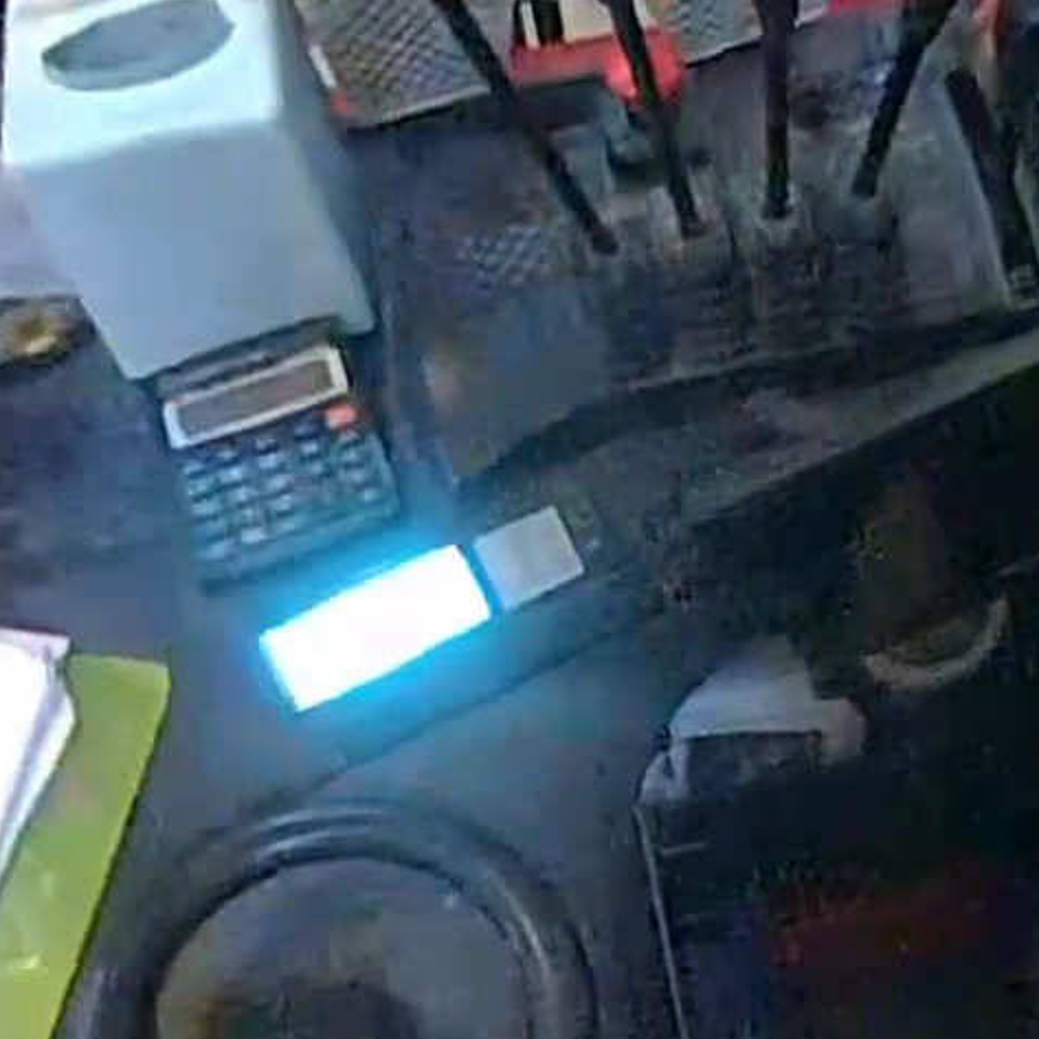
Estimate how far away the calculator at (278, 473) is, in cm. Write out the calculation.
Edge pixels: (246, 348), (309, 561)
Real span ≈ 10.5 cm
Apparent span = √((309 − 246)² + (561 − 348)²) = 222 px
Focal length ≈ 1410 px
Distance = focal length × real span / apparent span = 1410 × 10.5 / 222 = 66.7 cm
